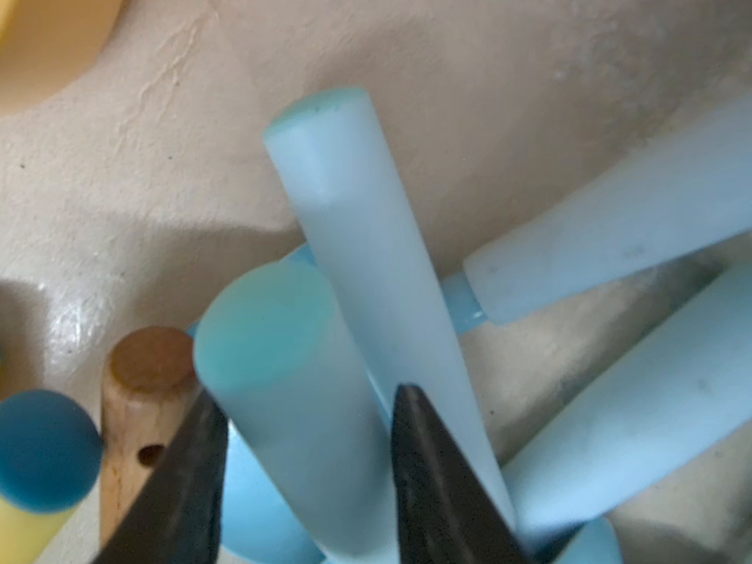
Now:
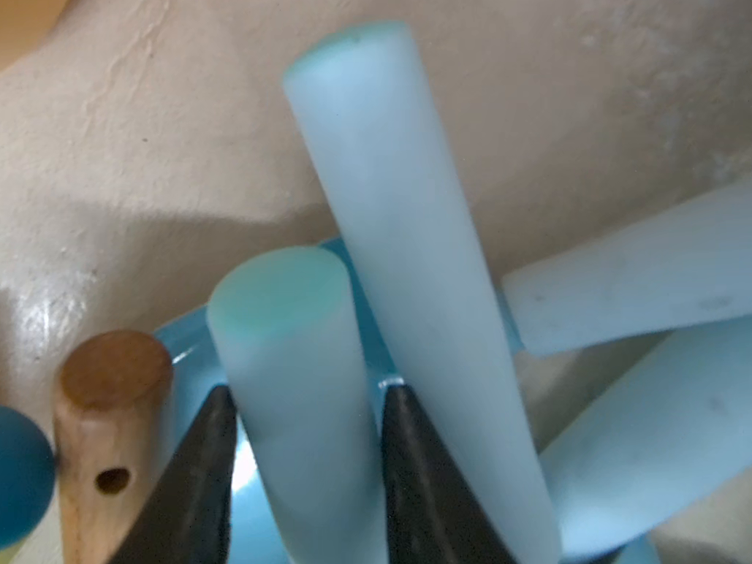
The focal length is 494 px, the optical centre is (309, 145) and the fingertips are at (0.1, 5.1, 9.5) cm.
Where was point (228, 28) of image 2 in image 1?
[244, 60]
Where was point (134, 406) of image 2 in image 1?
[173, 391]
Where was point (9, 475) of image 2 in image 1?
[66, 446]
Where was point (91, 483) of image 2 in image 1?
[133, 456]
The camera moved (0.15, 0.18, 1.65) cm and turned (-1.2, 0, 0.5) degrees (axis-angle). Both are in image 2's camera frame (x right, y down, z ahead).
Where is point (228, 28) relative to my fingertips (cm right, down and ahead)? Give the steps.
Same point in image 1: (244, 60)
Lens distortion: small
Without the rotation = (244, 60) rotated by (1.2, 0, -0.5) degrees = (243, 50)
Disparity in y = 50 - 28 = 22 px
Pixels from centre = 50 - 145 = -95 px
Depth = (focal length · move down - pixels from centre · move ahead) / disparity = (494 · 0.18 - (-95) · 1.65) / 22 = (88.92 - (-156.75)) / 22 = 245.67 / 22 = 11.2 cm
Right of the camera ≈ -1.8 cm
Down from the camera ≈ -2.5 cm
Offset = (right, down, depth) - fingertips = (-1.8, -2.5, 11.2) - (0.1, 5.1, 9.5) = (-1.9, -7.6, 1.7) cm
Between the fingers? no
